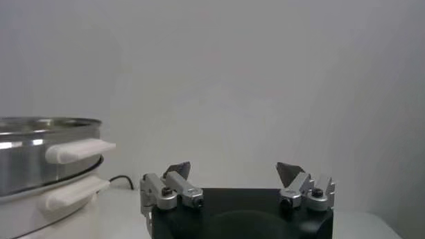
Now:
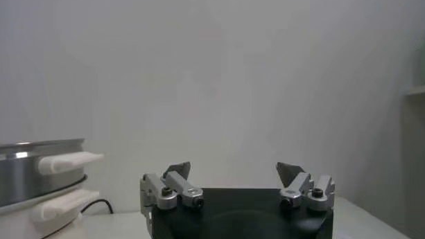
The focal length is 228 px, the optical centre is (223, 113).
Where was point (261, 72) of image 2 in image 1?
[303, 62]
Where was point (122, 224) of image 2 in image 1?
[139, 205]
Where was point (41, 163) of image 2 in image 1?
[48, 152]
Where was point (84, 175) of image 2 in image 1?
[100, 158]
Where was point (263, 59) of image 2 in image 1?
[307, 47]
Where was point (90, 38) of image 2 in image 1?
[122, 10]
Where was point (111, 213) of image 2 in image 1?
[132, 188]
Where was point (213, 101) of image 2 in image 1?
[243, 90]
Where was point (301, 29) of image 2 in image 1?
[360, 13]
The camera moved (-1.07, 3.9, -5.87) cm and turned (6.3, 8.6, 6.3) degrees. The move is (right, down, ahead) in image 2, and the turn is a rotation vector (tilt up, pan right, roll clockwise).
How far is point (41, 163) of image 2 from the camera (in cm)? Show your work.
Match in image 1: (48, 152)
Lens distortion: small
With the camera's turn undone = (48, 152) rotated by (-6.3, -8.6, -6.3) degrees = (-13, 211)
Disparity in x = -13 - 41 = -54 px
Pixels from centre = -13 - 223 = -236 px
Depth = (focal length * move right - pixels from centre * move ahead) / disparity = (228 * (-1.07) - (-236) * (-5.87)) / (-54) = (-243.96 - 1385.32) / (-54) = -1629.28 / (-54) = 30.2 cm
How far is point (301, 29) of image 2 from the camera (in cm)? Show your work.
Match in image 1: (360, 13)
Lens distortion: small
With the camera's turn undone = (360, 13) rotated by (-6.3, -8.6, -6.3) degrees = (304, 36)
Disparity in y = 36 - 29 = 7 px, too small to triangulate
Depth by eye ≈ 66.9 cm
